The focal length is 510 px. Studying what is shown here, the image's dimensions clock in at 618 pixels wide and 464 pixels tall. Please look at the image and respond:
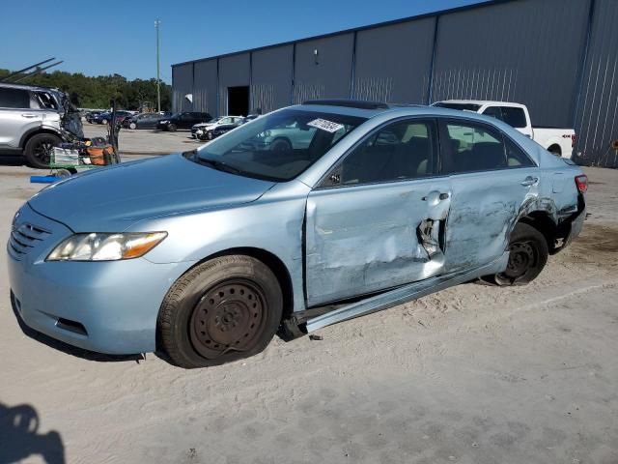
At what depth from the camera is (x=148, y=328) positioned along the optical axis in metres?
2.75

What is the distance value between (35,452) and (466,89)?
78.5ft

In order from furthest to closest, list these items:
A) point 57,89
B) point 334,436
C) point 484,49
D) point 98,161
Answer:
point 484,49
point 57,89
point 98,161
point 334,436

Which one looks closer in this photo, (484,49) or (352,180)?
(352,180)

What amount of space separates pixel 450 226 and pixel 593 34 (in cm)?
1907

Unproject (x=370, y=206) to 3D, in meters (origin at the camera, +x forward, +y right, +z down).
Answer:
(3.32, 0.40, -0.17)

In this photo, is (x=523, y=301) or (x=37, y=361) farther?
(x=523, y=301)

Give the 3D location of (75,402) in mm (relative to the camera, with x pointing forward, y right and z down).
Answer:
(2695, -1233, 901)

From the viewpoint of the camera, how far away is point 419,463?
239 cm

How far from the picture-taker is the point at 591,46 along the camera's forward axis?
18812 millimetres

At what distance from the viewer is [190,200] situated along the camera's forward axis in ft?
9.46

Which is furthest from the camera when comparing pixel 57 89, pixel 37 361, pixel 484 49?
pixel 484 49

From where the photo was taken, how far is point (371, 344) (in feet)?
11.5

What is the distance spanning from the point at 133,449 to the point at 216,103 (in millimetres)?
44472

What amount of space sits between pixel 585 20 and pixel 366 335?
20039mm

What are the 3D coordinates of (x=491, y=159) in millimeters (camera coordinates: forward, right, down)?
(4121, 1471, -581)

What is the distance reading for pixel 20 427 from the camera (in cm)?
247

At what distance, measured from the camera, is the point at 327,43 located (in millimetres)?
31484

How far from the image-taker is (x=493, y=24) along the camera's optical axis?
71.9 feet

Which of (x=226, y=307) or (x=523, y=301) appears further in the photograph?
(x=523, y=301)

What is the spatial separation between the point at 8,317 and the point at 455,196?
3.32 metres

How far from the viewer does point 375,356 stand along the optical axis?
3.35 m

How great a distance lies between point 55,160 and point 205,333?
23.0ft
